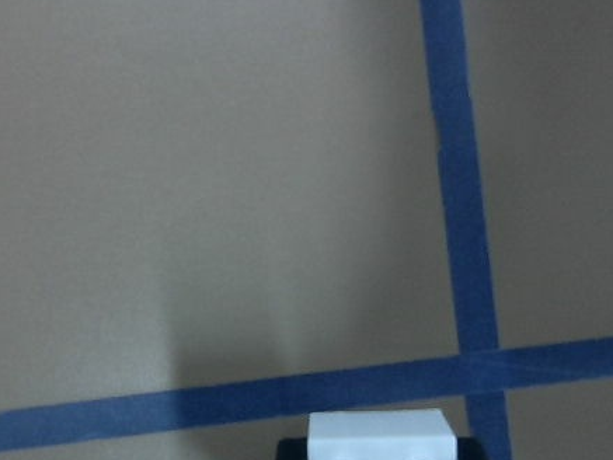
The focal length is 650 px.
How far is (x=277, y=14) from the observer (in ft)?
0.526

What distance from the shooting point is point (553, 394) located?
0.161 meters

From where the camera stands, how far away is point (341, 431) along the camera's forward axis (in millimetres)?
146

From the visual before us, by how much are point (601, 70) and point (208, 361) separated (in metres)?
0.121

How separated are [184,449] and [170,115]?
83 mm

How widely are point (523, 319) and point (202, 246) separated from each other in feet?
0.268

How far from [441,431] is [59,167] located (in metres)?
0.110

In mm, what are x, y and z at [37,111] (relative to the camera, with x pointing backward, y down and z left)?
(-161, -29, 65)

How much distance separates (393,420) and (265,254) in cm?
5.0

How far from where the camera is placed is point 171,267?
0.161 metres

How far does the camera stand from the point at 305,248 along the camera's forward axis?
160 mm

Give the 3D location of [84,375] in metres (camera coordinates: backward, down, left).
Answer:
(-0.162, 0.036, 0.055)

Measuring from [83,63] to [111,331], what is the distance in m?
0.066

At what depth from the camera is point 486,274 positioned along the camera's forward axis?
0.160 metres

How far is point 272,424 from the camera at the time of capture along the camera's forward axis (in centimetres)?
16.3

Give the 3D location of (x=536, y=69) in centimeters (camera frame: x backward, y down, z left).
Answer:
(-16.0, -4.0, -5.7)

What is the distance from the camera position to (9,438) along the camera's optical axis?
0.163 meters

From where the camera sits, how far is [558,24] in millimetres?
160
